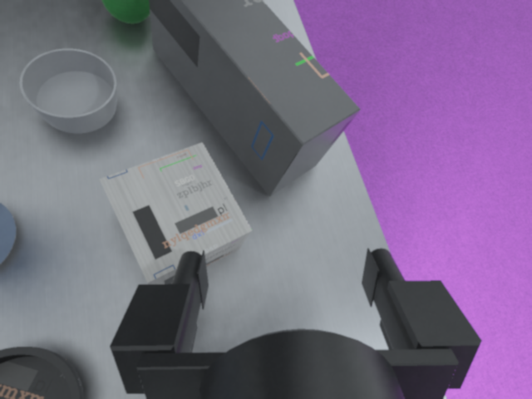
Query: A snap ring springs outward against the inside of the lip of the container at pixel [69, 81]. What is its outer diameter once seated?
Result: approx. 2.1 inches
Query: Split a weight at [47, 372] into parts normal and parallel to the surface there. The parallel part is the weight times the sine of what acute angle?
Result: approx. 0 deg
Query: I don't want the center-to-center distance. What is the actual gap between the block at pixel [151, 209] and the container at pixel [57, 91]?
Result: approx. 2.2 inches
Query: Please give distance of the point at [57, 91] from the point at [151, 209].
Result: approx. 5.1 inches
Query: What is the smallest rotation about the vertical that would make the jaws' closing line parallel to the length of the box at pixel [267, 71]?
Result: approx. 52 deg
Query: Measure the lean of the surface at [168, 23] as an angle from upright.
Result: approx. 0 deg
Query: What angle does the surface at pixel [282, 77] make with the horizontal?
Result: approx. 0 deg
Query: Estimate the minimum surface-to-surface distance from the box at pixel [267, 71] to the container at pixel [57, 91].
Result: approx. 1.7 inches
